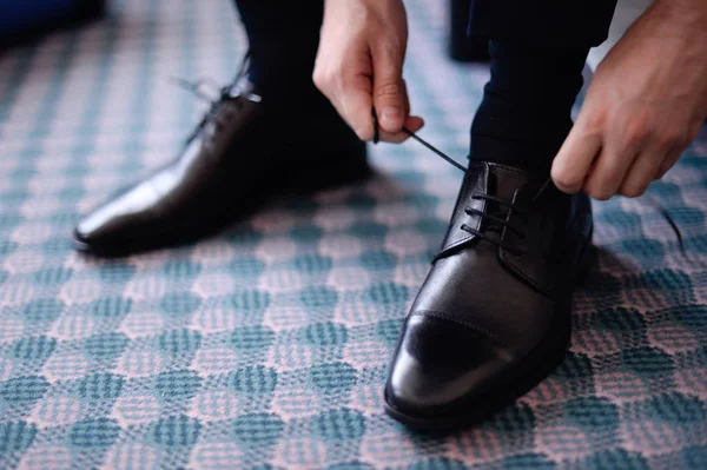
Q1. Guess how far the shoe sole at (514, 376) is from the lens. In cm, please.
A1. 66.8

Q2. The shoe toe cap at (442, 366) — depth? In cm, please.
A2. 65.2

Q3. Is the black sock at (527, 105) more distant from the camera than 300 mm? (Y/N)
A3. Y

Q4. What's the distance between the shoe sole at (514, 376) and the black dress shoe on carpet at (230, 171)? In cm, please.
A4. 34.7

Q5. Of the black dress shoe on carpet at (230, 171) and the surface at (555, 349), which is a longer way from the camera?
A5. black dress shoe on carpet at (230, 171)

